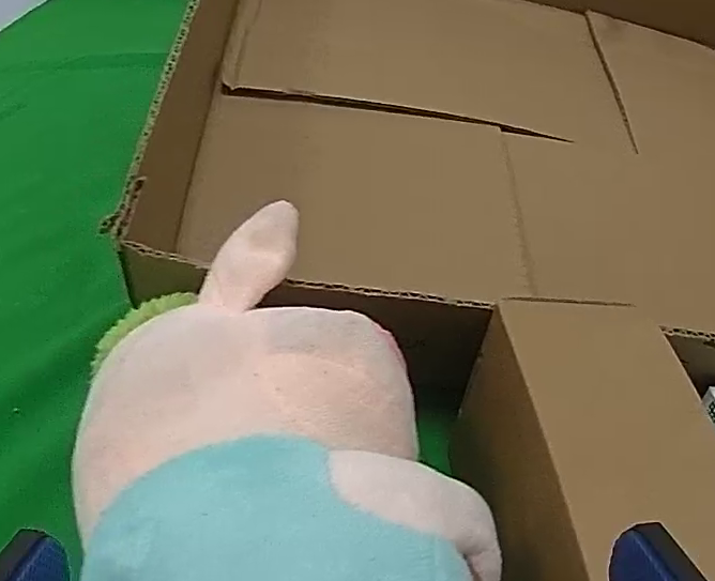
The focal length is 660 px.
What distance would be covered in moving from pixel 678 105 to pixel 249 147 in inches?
13.17

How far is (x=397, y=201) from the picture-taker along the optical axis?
0.355 meters

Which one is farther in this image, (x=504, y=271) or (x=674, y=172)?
(x=674, y=172)

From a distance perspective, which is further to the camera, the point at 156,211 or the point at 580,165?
the point at 580,165

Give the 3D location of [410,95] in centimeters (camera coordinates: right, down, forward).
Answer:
(3.4, -12.4, 40.5)

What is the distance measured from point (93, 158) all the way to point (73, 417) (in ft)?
0.846

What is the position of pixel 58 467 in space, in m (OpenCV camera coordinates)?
(-0.132, 0.077, 0.262)

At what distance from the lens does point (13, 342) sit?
315 mm

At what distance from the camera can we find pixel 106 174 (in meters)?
0.457

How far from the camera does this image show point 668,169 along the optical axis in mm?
419

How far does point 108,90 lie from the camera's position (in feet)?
1.903

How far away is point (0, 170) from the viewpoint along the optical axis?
447 millimetres

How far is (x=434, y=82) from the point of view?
41.7cm

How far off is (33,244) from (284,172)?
6.72 inches

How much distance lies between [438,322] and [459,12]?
12.79 inches

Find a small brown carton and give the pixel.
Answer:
(595, 519)

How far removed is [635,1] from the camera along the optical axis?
0.486 metres

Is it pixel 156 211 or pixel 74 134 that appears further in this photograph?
pixel 74 134
